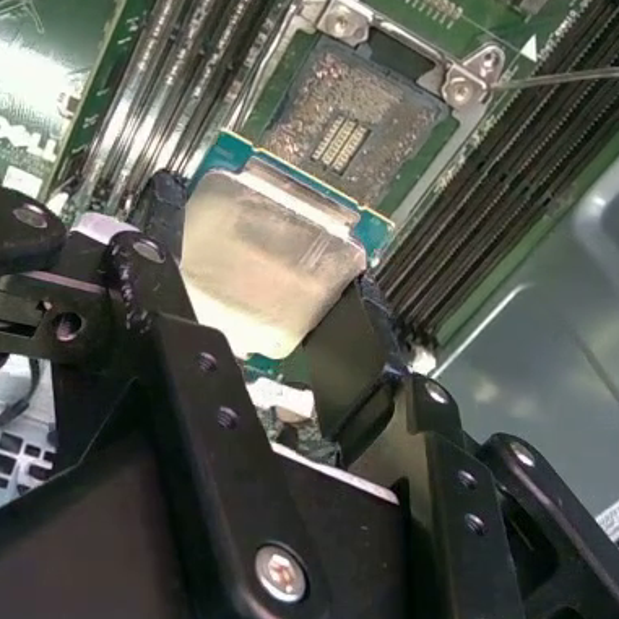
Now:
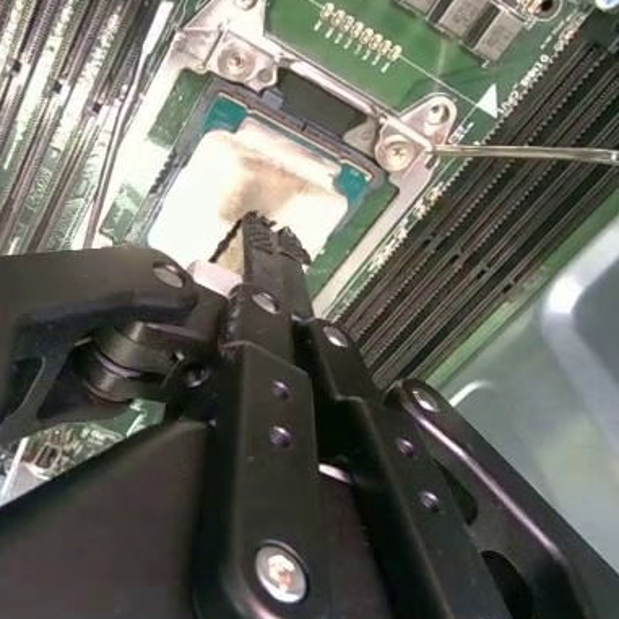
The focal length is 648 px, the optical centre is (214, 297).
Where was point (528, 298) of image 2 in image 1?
[564, 212]
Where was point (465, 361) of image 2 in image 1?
[514, 268]
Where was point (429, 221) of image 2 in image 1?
[483, 149]
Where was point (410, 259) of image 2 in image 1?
[467, 180]
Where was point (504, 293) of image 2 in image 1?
[544, 206]
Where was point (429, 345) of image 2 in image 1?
[483, 255]
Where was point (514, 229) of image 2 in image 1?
[551, 153]
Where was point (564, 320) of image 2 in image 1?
[595, 229]
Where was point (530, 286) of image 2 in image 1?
[565, 202]
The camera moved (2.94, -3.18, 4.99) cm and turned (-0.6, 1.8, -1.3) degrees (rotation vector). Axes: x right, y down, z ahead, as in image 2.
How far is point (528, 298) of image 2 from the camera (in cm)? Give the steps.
Match in image 1: (564, 212)
Lens distortion: small
With the camera's turn undone = (564, 212) rotated by (0.6, -1.8, 1.3) degrees = (540, 214)
Shift in y = 214 - 298 = -84 px
Pixels from centre = 214 - 297 = -83 px
Depth = (focal length × move down - pixels from centre × move ahead) / shift = (648 × (-3.18) - (-83) × 4.99) / (-84) = (-2060.64 - (-414.17)) / (-84) = -1646.47 / (-84) = 19.6 cm
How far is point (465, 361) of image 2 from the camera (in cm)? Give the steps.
Match in image 1: (514, 268)
Lens distortion: small
With the camera's turn undone = (514, 268) rotated by (0.6, -1.8, 1.3) degrees = (490, 268)
Shift in y = 268 - 361 = -93 px
Pixels from centre = 268 - 297 = -29 px
Depth = (focal length × move down - pixels from centre × move ahead) / shift = (648 × (-3.18) - (-29) × 4.99) / (-93) = (-2060.64 - (-144.71)) / (-93) = -1915.93 / (-93) = 20.6 cm
